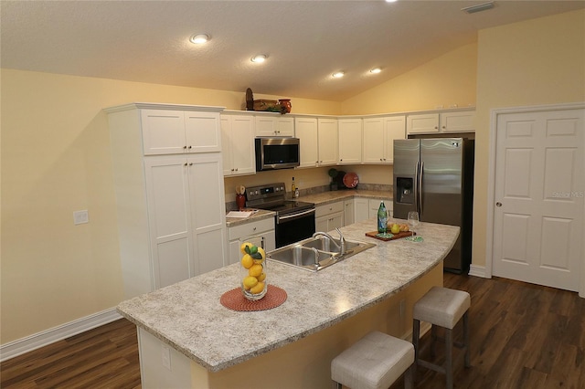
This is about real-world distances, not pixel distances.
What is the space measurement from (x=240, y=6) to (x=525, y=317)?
3.76 meters

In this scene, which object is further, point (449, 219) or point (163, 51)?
point (449, 219)

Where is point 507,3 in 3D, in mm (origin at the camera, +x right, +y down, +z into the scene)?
(2055, -1828, 3652)

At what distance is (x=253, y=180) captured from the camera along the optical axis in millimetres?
5211

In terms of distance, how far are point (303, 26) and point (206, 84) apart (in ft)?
4.68

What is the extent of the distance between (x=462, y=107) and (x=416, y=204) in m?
1.41

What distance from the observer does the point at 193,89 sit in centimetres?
441

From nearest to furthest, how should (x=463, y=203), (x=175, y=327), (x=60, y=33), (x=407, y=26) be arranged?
(x=175, y=327) → (x=60, y=33) → (x=407, y=26) → (x=463, y=203)

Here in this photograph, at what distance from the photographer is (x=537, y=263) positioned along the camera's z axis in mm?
4395

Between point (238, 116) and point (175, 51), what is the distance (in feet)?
4.09

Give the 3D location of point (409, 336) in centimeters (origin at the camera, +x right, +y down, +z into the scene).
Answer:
(97, 118, 317)

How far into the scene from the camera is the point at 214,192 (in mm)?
3994

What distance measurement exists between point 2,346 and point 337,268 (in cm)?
293

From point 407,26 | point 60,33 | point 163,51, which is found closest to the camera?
point 60,33

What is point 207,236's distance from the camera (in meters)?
4.00

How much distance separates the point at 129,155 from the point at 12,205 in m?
1.00

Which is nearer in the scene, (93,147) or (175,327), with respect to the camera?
(175,327)

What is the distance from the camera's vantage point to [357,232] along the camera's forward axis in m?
3.26

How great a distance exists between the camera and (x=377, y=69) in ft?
17.6

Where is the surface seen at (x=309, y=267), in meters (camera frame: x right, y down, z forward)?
(0.11, 0.47, 2.46)

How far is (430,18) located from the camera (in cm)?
393

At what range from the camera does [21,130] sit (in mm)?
3199

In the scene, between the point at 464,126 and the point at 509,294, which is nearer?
the point at 509,294
